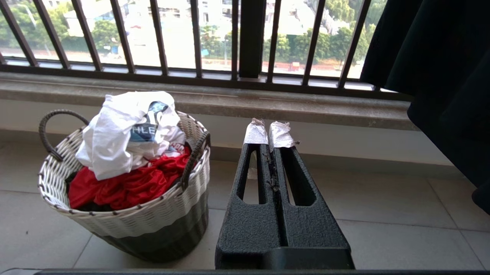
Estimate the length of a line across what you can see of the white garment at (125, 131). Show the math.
True size ≈ 15.5 cm
Endpoints: (114, 95), (137, 167)
Size in the image = √((137 − 114)² + (167 − 95)²) = 76 px
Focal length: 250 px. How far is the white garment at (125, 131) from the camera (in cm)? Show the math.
Depth = focal length × true size ÷ size in the image = 250 × 15.5 ÷ 76 = 51.0 cm
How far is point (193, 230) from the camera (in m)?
0.68
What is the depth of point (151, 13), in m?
0.81
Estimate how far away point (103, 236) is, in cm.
54.8
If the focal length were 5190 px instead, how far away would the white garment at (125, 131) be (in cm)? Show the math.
Depth = focal length × true size ÷ size in the image = 5190 × 15.5 ÷ 76 = 1058.5 cm
